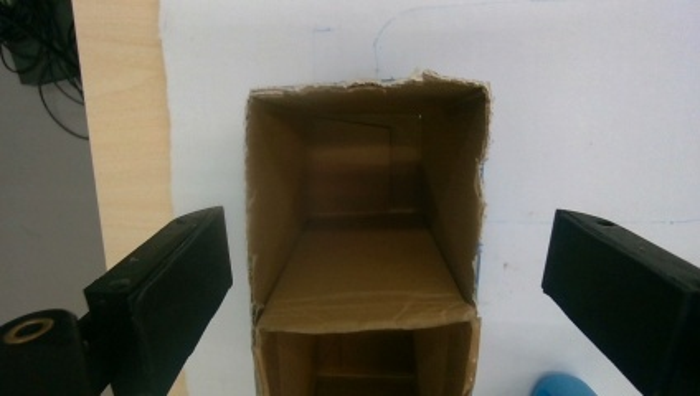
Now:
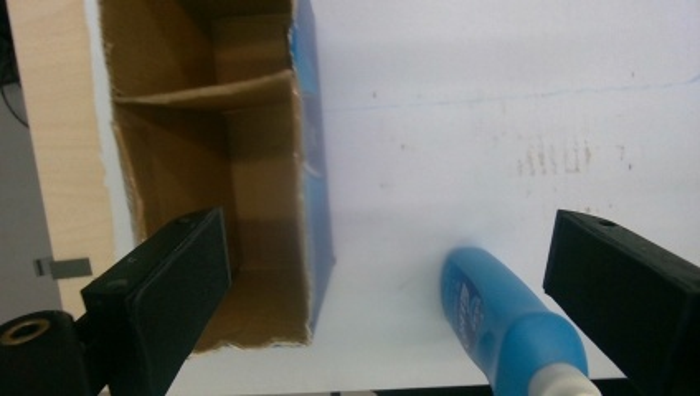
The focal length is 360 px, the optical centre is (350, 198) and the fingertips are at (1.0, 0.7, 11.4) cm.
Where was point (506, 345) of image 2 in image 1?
out of view
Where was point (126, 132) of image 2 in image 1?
[264, 355]
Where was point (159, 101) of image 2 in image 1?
[312, 331]
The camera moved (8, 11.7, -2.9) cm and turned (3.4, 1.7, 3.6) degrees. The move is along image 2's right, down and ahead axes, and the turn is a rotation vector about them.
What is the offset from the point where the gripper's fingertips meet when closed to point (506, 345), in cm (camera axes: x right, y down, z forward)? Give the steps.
Match in image 1: out of view, so can't triangulate
Estimated depth ≈ 20.4 cm
Right of the camera = (x - centre x) × depth / focal length = (506 - 350) × 20.4 / 360 = 8.8 cm
Down from the camera = (y - centre y) × depth / focal length = (345 - 198) × 20.4 / 360 = 8.3 cm
From the fingertips = (right, down, depth) - fingertips = (8.8, 8.3, 20.4) - (1.0, 0.7, 11.4) = (7.8, 7.6, 9.0) cm
Between the fingers? no
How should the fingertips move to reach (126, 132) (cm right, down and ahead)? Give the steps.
Match in image 1: (264, 355)
Lens distortion: small
With the camera's turn undone = (264, 355) rotated by (-3.4, -1.7, -3.6) degrees = (261, 388)
Disparity in y = 388 - 132 = 256 px
Pixels from centre = 388 - 198 = 190 px
Depth = (focal length × move down - pixels from centre × move ahead) / disparity = (360 × 11.7 - 190 × (-2.9)) / 256 = (4212 - (-551)) / 256 = 4763 / 256 = 18.6 cm
Right of the camera = (x - centre x) × depth / focal length = (126 - 350) × 18.6 / 360 = -11.6 cm
Down from the camera = (y - centre y) × depth / focal length = (132 - 198) × 18.6 / 360 = -3.4 cm
From the fingertips = (right, down, depth) - fingertips = (-11.6, -3.4, 18.6) - (1.0, 0.7, 11.4) = (-12.6, -4.1, 7.2) cm
Between the fingers? no
